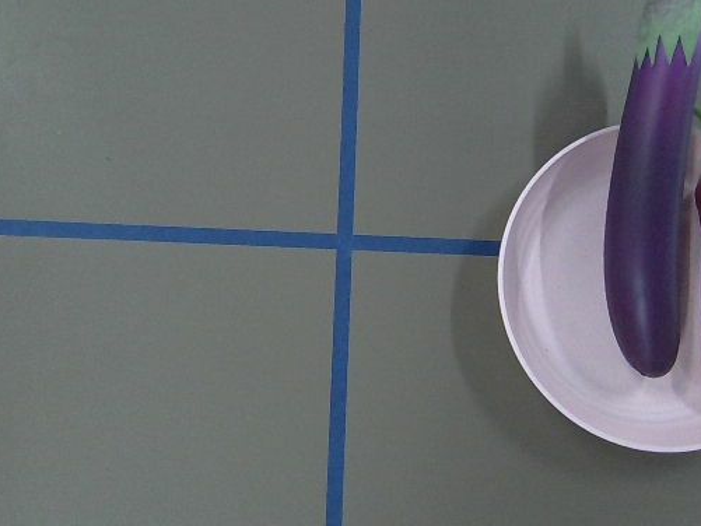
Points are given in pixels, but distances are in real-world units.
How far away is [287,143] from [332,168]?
0.110 ft

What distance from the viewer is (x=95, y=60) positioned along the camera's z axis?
0.428m

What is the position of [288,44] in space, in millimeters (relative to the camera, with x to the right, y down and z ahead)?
(-41, -144, 433)

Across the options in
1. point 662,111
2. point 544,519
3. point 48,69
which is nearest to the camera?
point 662,111

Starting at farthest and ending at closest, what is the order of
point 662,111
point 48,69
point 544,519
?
point 48,69, point 544,519, point 662,111

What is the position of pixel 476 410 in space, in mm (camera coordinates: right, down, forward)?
(79, 93, 408)

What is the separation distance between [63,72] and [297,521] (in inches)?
12.77

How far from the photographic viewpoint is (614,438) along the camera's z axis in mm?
380

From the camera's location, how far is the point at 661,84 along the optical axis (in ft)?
1.214

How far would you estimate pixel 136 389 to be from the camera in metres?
0.403

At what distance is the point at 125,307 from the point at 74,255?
4.6 centimetres

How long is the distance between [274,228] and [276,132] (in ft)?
0.209

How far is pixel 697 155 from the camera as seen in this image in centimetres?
41.8

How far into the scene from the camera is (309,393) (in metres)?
0.406

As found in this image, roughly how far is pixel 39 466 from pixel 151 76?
0.257 m

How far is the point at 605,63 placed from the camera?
43.9cm

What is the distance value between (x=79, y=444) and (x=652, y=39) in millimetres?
417

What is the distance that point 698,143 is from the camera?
1.357 feet

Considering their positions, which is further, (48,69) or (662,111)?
(48,69)

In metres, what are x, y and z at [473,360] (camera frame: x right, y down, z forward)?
(0.078, 0.062, 0.411)

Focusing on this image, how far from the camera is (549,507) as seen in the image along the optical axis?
15.81 inches

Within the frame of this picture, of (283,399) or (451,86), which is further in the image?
(451,86)

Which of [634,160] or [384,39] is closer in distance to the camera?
[634,160]
